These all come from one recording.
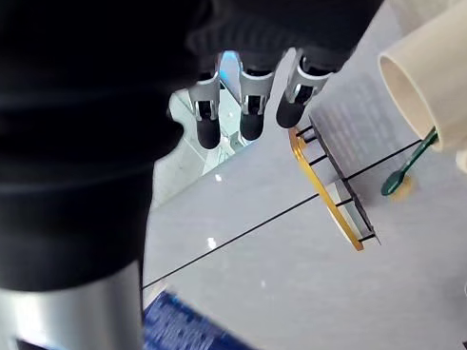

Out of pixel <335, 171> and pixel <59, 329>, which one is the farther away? pixel <335, 171>
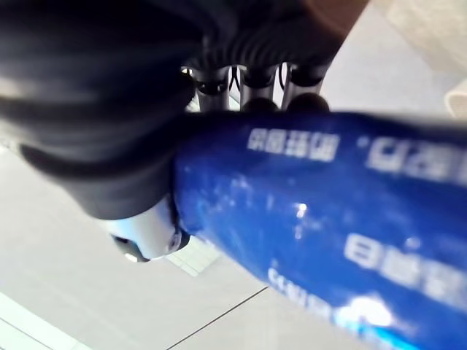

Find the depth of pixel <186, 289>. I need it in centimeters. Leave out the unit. 79.0
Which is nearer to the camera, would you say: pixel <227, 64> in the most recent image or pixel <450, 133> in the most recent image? pixel <450, 133> in the most recent image
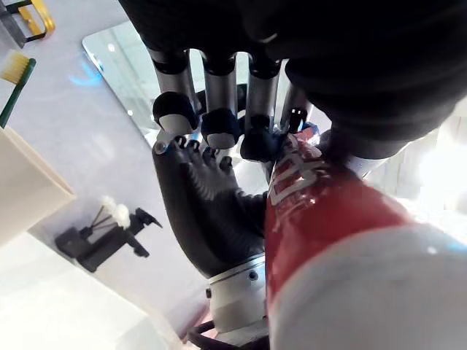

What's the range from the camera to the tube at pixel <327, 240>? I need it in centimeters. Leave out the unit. 6.8
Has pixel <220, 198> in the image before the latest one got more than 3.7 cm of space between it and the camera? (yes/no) yes
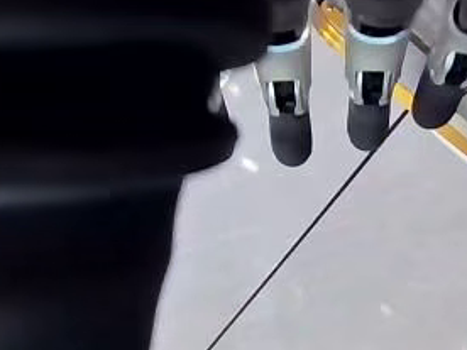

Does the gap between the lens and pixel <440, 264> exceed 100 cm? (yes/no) no
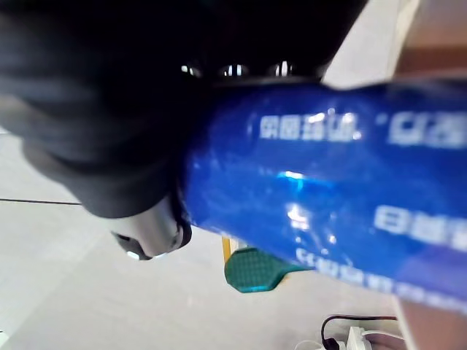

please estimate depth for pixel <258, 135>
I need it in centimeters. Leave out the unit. 6.2
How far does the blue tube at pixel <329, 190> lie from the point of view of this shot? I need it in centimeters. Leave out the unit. 5.3
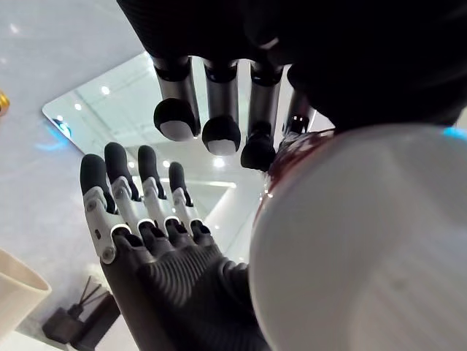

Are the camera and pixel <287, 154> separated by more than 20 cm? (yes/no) no
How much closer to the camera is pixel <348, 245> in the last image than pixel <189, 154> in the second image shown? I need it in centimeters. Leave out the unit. 2.5
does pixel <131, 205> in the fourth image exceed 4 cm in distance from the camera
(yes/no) yes
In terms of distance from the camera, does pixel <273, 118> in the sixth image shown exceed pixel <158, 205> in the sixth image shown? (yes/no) no
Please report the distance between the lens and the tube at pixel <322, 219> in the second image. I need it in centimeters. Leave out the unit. 5.4
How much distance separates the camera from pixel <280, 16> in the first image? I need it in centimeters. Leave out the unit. 6.9
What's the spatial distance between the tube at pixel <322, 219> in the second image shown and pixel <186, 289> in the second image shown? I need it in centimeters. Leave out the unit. 84.1
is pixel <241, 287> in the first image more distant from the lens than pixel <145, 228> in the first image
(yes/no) yes
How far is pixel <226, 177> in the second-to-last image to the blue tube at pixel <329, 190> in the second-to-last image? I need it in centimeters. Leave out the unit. 2.9
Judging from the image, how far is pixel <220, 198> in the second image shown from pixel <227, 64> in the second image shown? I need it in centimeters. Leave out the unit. 4.8
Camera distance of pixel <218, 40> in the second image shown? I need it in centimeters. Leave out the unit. 6.0
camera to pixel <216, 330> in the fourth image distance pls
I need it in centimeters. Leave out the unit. 83.2
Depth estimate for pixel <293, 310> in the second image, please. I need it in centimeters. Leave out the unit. 79.0
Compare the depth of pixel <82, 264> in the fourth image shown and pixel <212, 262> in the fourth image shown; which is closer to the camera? pixel <82, 264> in the fourth image shown
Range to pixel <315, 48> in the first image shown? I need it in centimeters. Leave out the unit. 8.1
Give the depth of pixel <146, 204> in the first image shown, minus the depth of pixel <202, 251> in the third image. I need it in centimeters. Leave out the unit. -8.9
